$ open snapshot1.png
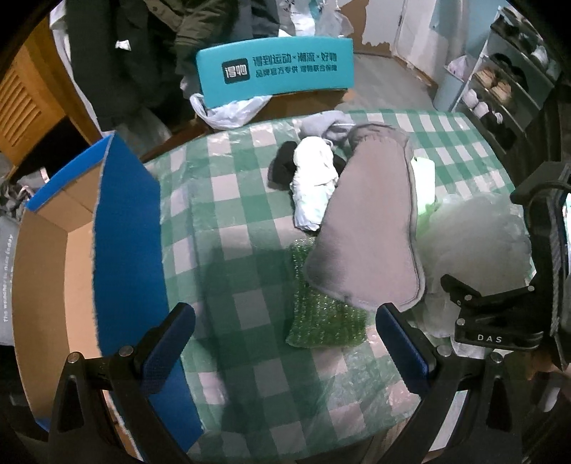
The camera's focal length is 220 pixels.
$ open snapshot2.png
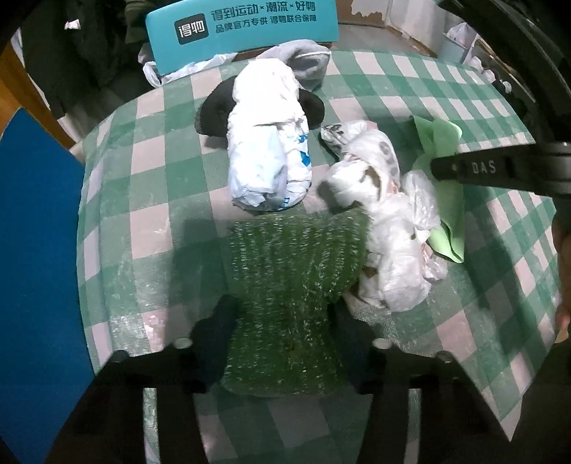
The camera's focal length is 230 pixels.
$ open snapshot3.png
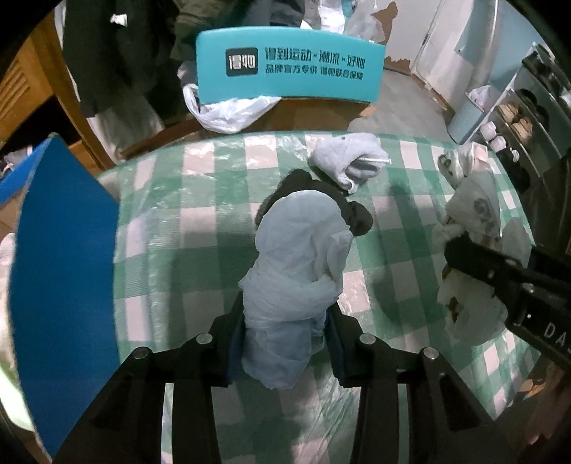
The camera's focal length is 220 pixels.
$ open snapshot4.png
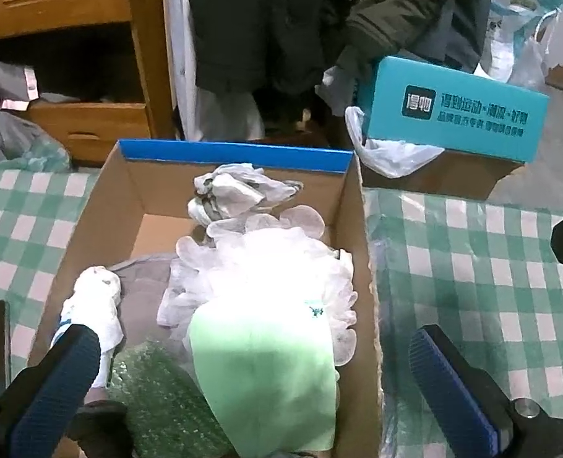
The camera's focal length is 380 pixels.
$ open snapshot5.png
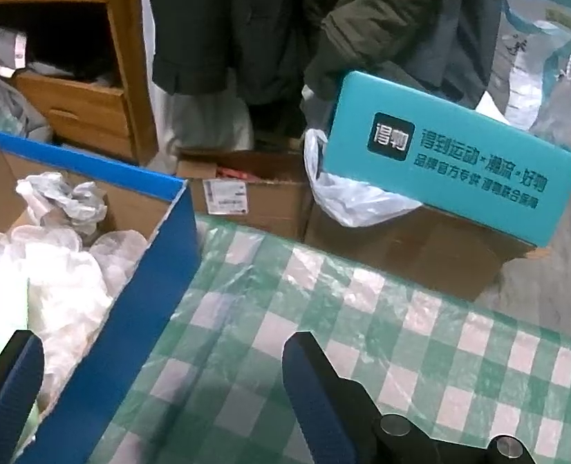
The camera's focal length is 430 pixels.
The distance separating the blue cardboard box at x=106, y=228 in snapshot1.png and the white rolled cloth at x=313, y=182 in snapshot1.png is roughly 18.2 centimetres.
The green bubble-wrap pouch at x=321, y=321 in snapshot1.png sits 18.8 centimetres from the camera.
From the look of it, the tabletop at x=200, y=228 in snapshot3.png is 16.6 centimetres from the camera.
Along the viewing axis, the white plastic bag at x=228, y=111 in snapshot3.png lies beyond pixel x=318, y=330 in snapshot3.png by 21.8 centimetres.
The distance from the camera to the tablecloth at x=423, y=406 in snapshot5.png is 33.4 centimetres.
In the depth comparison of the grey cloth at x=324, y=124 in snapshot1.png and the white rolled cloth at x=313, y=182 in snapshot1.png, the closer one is the white rolled cloth.
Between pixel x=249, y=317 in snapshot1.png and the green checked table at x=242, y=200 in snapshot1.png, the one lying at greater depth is the green checked table at x=242, y=200 in snapshot1.png.
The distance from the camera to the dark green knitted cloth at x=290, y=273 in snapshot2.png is 10.9 centimetres.
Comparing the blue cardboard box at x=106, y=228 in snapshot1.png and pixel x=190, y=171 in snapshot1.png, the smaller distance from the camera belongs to the blue cardboard box at x=106, y=228 in snapshot1.png.
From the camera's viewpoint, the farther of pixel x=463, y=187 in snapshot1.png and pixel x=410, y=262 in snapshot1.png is pixel x=463, y=187 in snapshot1.png.
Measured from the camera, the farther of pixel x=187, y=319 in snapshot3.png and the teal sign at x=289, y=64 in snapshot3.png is the teal sign at x=289, y=64 in snapshot3.png.
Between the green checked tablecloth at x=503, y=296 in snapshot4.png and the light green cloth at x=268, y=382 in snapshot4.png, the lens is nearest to the light green cloth.
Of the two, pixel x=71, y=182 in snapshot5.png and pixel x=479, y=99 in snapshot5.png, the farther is pixel x=479, y=99 in snapshot5.png.
